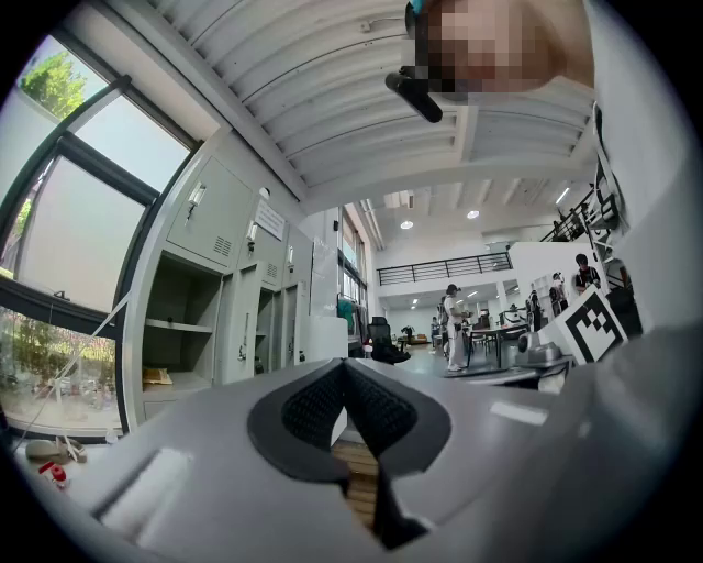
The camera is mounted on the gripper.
Q: Please report the distance between the lens and the spot at x=283, y=176.
A: approximately 1.53 m
Q: Between the spot at x=438, y=165 and the grey door at x=237, y=329, how far is it?
A: approximately 2.05 m
Q: Please give distance of the spot at x=415, y=228 from the spot at x=283, y=176.
A: approximately 5.23 m
Q: What's the depth of the grey door at x=237, y=329 in this frame?
A: approximately 0.41 m
Q: Next, the distance between the spot at x=414, y=323 and the spot at x=230, y=254.
A: approximately 5.80 m
Q: the depth at the spot at x=230, y=254?
A: approximately 0.57 m
Q: Of the spot at x=438, y=165 and the spot at x=382, y=252, which is a longer way from the camera?
A: the spot at x=382, y=252
Q: camera to the spot at x=341, y=162 longer than camera to the spot at x=414, y=323?
A: no
